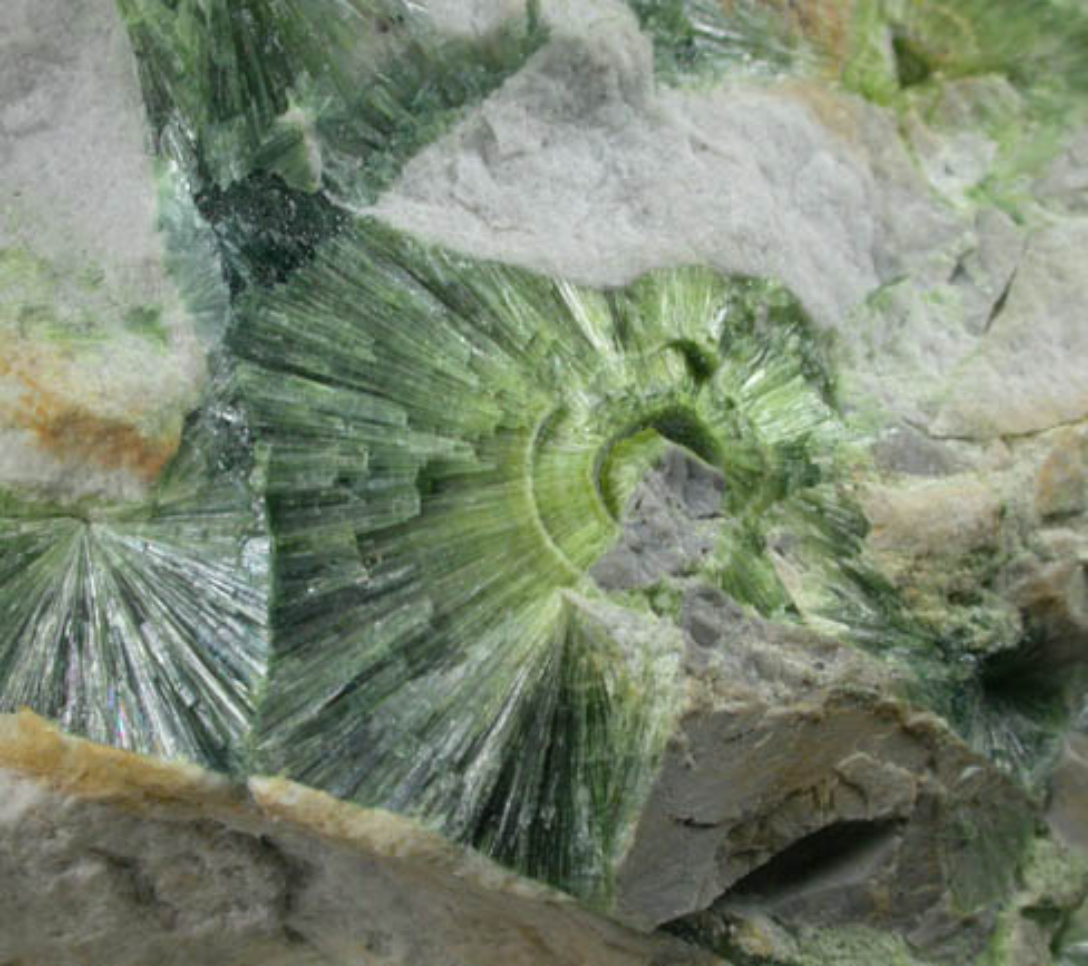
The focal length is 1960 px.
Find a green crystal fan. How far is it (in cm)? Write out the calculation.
Location: (496, 525)
Opposite edges: (415, 813), (562, 284)
Apparent span = sqrt((562 - 415)**2 + (813 - 284)**2) = 549 px
Physical span ~ 2.0 cm
Distance from the camera = focal length * physical span / apparent span = 1960 * 2.0 / 549 = 7.1 cm
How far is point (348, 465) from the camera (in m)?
0.071
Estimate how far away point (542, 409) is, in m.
0.074
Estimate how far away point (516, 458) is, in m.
0.074
